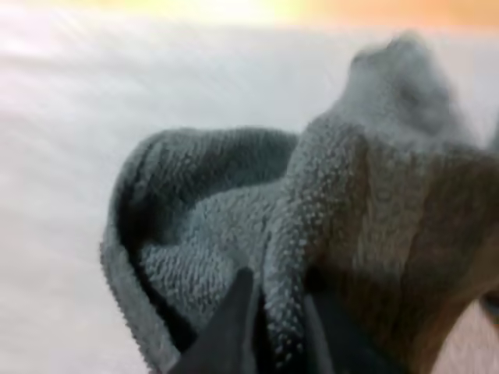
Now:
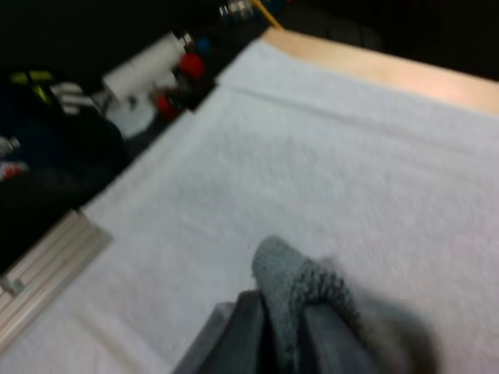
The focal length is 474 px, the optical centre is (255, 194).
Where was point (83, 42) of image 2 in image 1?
out of view
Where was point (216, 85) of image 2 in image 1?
out of view
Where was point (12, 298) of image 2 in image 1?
out of view
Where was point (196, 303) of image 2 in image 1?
out of view
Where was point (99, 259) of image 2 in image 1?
out of view
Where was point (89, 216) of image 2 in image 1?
out of view
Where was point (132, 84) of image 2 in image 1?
out of view
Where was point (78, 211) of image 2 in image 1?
out of view
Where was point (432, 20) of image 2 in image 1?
out of view
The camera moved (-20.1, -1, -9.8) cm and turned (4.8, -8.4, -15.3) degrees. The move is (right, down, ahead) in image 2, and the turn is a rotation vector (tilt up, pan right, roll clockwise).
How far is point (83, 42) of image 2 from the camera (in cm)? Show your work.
Same point in image 1: out of view, so can't triangulate
Estimated depth ≈ 81.2 cm
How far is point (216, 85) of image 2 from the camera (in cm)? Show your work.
Same point in image 1: out of view, so can't triangulate
Estimated depth ≈ 70.7 cm
